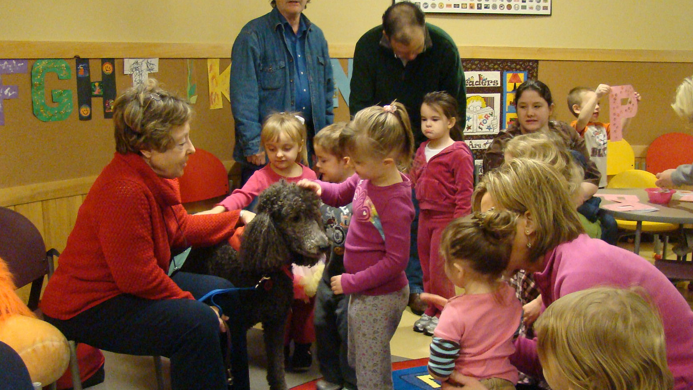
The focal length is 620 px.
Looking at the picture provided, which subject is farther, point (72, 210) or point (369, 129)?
point (72, 210)

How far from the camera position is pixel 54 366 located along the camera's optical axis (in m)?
2.09

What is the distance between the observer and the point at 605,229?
396cm

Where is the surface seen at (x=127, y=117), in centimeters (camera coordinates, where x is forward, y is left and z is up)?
(218, 76, 27)

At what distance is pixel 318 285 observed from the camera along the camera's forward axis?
287 cm

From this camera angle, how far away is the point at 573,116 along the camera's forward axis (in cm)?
583

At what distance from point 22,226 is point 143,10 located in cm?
178

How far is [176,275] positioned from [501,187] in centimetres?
143

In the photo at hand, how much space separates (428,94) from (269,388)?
1.84m

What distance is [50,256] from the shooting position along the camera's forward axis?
3.07m

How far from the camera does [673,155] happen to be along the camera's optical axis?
5842mm

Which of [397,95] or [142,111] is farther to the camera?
[397,95]

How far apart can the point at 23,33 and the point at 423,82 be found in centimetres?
228

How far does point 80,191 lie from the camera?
3.75 metres

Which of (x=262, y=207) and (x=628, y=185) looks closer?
(x=262, y=207)

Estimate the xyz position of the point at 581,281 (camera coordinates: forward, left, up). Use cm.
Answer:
(157, -60, -22)

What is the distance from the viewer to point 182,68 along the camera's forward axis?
4.19m

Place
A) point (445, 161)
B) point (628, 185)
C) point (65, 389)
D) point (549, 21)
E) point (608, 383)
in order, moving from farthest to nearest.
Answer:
point (549, 21), point (628, 185), point (445, 161), point (65, 389), point (608, 383)

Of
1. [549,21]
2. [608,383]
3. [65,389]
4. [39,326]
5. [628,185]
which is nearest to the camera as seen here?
[608,383]

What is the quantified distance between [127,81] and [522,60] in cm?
348

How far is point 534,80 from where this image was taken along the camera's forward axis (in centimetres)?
405

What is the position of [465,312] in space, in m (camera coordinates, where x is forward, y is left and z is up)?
(1.73, -0.33, -0.33)

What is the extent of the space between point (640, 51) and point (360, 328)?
5.05 meters
